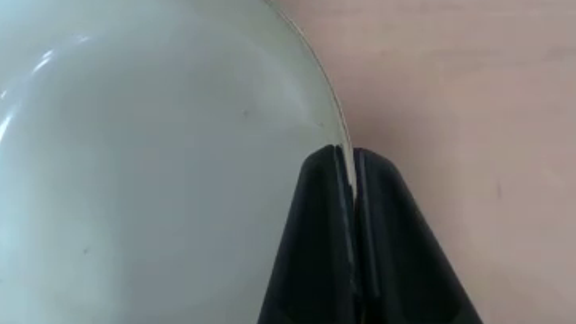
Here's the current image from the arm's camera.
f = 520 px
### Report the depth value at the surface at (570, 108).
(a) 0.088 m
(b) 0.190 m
(b) 0.190 m

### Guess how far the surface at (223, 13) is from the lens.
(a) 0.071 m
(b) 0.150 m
(b) 0.150 m

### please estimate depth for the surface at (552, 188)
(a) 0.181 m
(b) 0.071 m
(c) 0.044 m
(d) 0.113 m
(a) 0.181 m

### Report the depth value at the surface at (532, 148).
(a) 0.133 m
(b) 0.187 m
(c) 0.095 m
(b) 0.187 m

